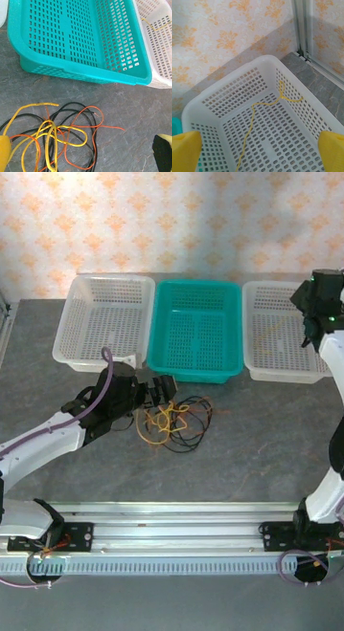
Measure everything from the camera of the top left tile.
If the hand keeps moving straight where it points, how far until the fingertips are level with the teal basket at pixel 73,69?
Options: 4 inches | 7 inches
4 inches
